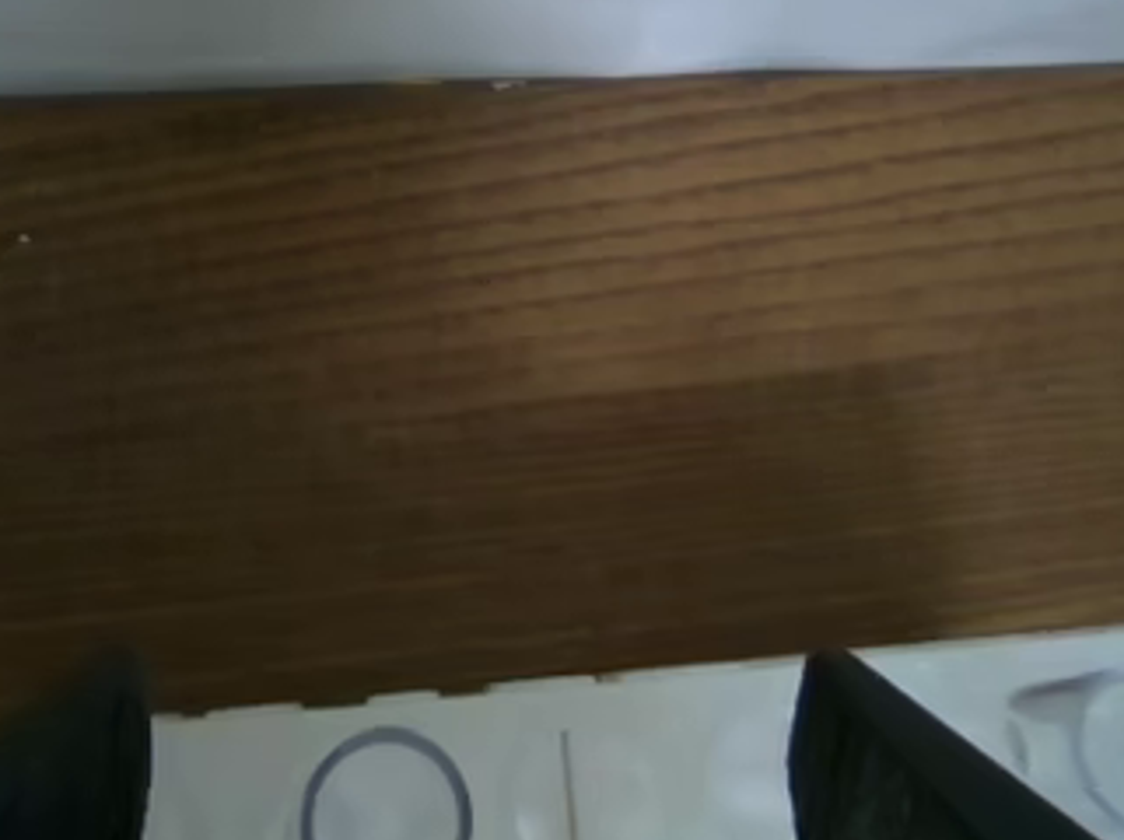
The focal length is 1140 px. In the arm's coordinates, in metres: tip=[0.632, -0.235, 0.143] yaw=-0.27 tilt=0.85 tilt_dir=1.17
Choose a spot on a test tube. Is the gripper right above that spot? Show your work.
Test tube: at (386, 813)
Where the gripper would land: (429, 727)
Offset right in the picture ~ -0.004 m
Offset up in the picture ~ -0.011 m
Picture right, in the arm's axes = (cos(yaw), sin(yaw)) = (cos(-0.27), sin(-0.27)) = (0.964, -0.267)
Picture up, in the arm's axes = (-sin(yaw), cos(yaw)) = (0.267, 0.964)
Move = offset right * picture right + offset up * picture up = -0.004 * (0.964, -0.267) + (-0.011) * (0.267, 0.964) = (-0.007, -0.010) m
New position = tip + move = (0.632, -0.235) + (-0.007, -0.010) = (0.625, -0.245) m
Length of the move = sqrt((-0.007)**2 + (-0.010)**2) = 0.012 m
Lined up (within 0.02 m)? 0.012 < 0.02, so yes
